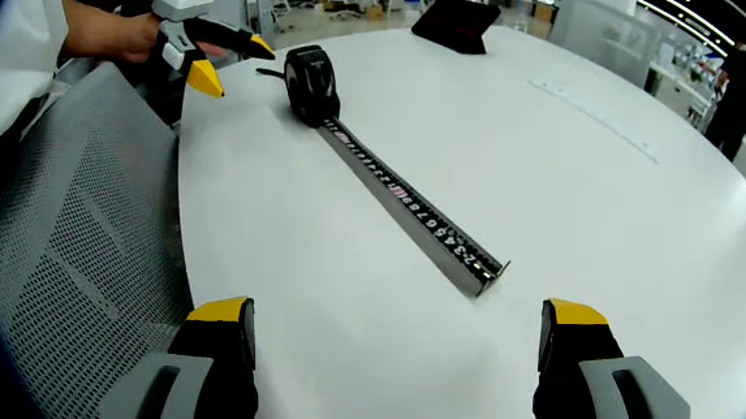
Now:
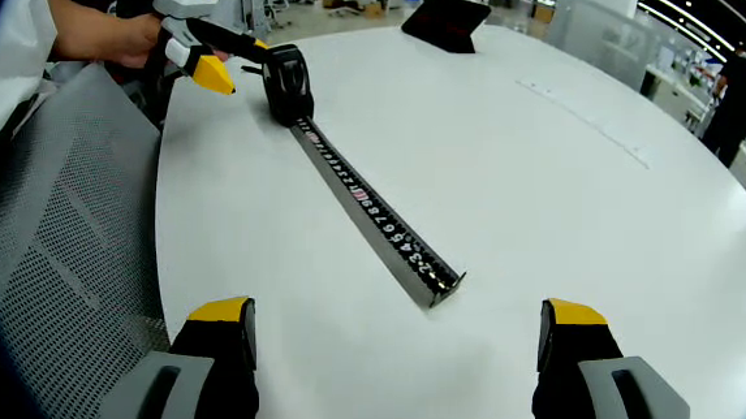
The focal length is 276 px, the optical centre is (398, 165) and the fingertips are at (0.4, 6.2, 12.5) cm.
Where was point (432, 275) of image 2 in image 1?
[477, 265]
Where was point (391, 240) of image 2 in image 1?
[435, 234]
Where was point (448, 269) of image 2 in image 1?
[491, 259]
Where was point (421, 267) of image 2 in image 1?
[466, 259]
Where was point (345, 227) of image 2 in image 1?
[381, 224]
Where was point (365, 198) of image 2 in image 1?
[404, 195]
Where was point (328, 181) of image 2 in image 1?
[364, 180]
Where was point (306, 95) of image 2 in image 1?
[332, 96]
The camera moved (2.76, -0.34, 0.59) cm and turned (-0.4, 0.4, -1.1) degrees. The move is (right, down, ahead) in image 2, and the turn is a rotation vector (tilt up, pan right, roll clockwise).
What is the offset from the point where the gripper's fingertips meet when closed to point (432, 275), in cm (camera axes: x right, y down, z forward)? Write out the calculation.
Same point in image 1: (477, 265)
Lens distortion: too large to triangulate
Estimated depth ≈ 16.1 cm
Right of the camera ≈ 2.1 cm
Down from the camera ≈ 6.8 cm
Offset = (right, down, depth) - fingertips = (2.1, 6.8, 16.1) - (0.4, 6.2, 12.5) = (1.7, 0.6, 3.6) cm
Is that point where the fingertips would close? no
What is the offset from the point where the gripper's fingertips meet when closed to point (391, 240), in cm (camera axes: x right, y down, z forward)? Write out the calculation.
Same point in image 1: (435, 234)
Lens distortion: small
Without the rotation = (435, 234) rotated by (0.4, -0.4, 1.1) degrees = (432, 233)
Parallax in x = 432 - 391 = 41 px
Pixels from centre = 432 - 398 = 34 px
Depth = (focal length * move right - pixels from centre * move ahead) / parallax = (276 * 2.76 - 34 * 0.59) / 41 = (761.76 - 20.06) / 41 = 741.7 / 41 = 18.1 cm
Right of the camera ≈ -0.5 cm
Down from the camera ≈ 5.1 cm
Offset = (right, down, depth) - fingertips = (-0.5, 5.1, 18.1) - (0.4, 6.2, 12.5) = (-0.9, -1.1, 5.6) cm
Is that point where the fingertips would close? no
